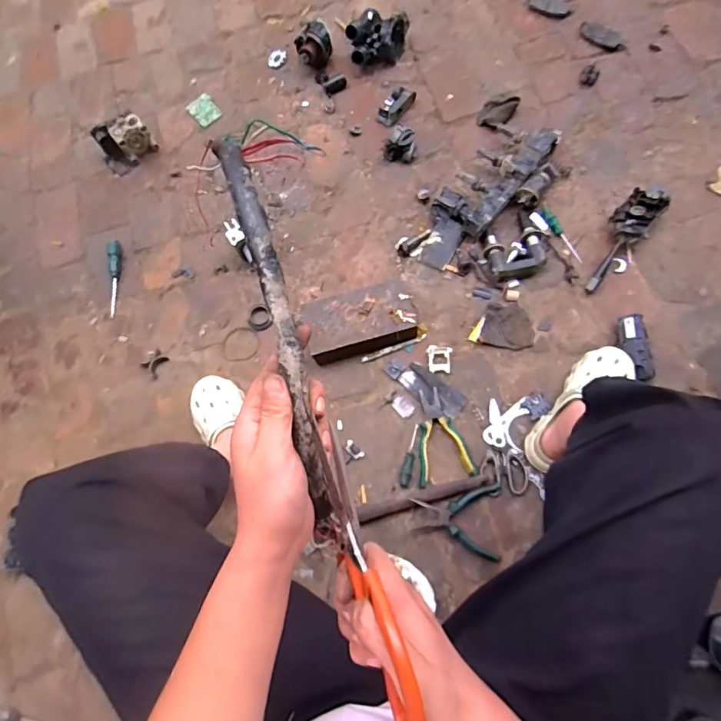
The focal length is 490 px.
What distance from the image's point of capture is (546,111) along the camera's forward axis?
3.615ft

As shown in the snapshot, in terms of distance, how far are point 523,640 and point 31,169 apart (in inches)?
59.37

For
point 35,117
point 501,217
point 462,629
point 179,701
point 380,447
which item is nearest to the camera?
point 179,701

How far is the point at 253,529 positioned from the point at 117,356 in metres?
0.92

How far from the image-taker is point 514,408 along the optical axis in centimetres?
94.0

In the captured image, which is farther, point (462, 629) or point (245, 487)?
point (462, 629)

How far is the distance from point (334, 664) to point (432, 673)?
29.4cm

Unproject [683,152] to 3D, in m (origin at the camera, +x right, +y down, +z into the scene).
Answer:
(0.688, -0.443, 1.044)

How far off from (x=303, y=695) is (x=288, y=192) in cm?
99.4

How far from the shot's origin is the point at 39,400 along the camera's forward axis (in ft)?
3.57

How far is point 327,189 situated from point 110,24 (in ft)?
2.90

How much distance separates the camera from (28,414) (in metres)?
1.08

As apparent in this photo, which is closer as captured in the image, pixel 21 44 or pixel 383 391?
pixel 383 391

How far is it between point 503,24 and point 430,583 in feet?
4.19

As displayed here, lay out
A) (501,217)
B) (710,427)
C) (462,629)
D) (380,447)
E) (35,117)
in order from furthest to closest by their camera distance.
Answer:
(35,117), (501,217), (380,447), (462,629), (710,427)

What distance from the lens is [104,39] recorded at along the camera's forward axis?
1.38 metres

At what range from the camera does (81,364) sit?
1102 mm

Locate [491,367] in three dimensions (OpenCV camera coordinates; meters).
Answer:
(0.261, 0.013, 0.976)

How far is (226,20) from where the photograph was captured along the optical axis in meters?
1.33

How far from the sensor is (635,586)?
0.42 m

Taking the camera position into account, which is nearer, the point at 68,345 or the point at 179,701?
the point at 179,701

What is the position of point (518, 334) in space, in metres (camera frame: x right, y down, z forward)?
(0.313, -0.051, 0.972)

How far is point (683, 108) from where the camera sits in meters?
1.08
